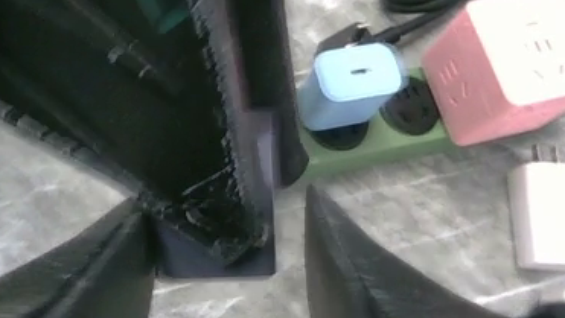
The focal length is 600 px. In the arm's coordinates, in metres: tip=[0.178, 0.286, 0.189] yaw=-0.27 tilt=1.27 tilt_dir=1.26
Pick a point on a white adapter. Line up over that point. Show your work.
White adapter: at (559, 218)
Going straight down, the gripper lands at: (228, 201)
Gap right in the image ≈ 0.201 m
Gap up in the image ≈ 0.042 m, after correcting for the viewing angle (in raw pixels, the point is below the landing spot)
Image right, in the arm's axes = (cos(yaw), sin(yaw)) = (cos(-0.27), sin(-0.27)) = (0.964, -0.267)
Image up, in the arm's axes = (-sin(yaw), cos(yaw)) = (0.267, 0.964)
Move = gap right × image right + gap up × image up = 0.201 × (0.964, -0.267) + 0.042 × (0.267, 0.964) = (0.205, -0.013) m
Goal = tip + move = (0.178, 0.286) + (0.205, -0.013) = (0.383, 0.273) m
Distance to move = √(0.205² + (-0.013)²) = 0.205 m
Lined up before moving (within 0.02 m)? 0.205 ≥ 0.02, so no
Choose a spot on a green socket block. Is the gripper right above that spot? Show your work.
Green socket block: at (386, 146)
Going straight down, the gripper lands at: (228, 201)
Gap right in the image ≈ 0.100 m
Gap up in the image ≈ 0.078 m
Image right, in the arm's axes = (cos(yaw), sin(yaw)) = (cos(-0.27), sin(-0.27)) = (0.964, -0.267)
Image up, in the arm's axes = (-sin(yaw), cos(yaw)) = (0.267, 0.964)
Move = gap right × image right + gap up × image up = 0.100 × (0.964, -0.267) + 0.078 × (0.267, 0.964) = (0.117, 0.048) m
Goal = tip + move = (0.178, 0.286) + (0.117, 0.048) = (0.295, 0.334) m
Distance to move = √(0.117² + 0.048²) = 0.126 m
Lined up (within 0.02 m)? 0.126 ≥ 0.02, so no
